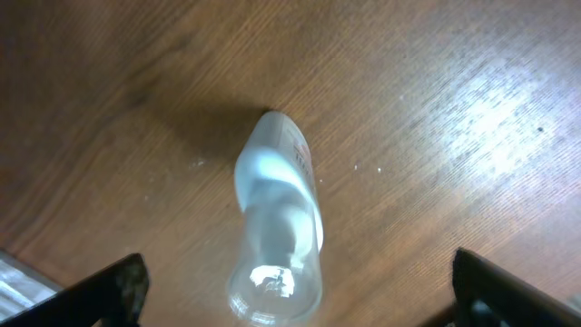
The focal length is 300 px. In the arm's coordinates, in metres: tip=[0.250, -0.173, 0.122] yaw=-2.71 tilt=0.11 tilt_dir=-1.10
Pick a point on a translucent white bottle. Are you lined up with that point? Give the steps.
Translucent white bottle: at (275, 286)
Where the gripper would land: (287, 238)
Gap right in the image ≈ -0.005 m
Gap up in the image ≈ -0.013 m
Image right, in the arm's axes = (cos(yaw), sin(yaw)) = (cos(-2.71), sin(-2.71)) = (-0.908, -0.418)
Image up, in the arm's axes = (-sin(yaw), cos(yaw)) = (0.418, -0.908)
Move = gap right × image right + gap up × image up = -0.005 × (-0.908, -0.418) + (-0.013) × (0.418, -0.908) = (-0.001, 0.014) m
Target = tip + move = (0.250, -0.173) + (-0.001, 0.014) = (0.249, -0.159) m
Length of the move = √((-0.001)² + 0.014²) = 0.014 m
Lined up (within 0.02 m)? 0.014 < 0.02, so yes
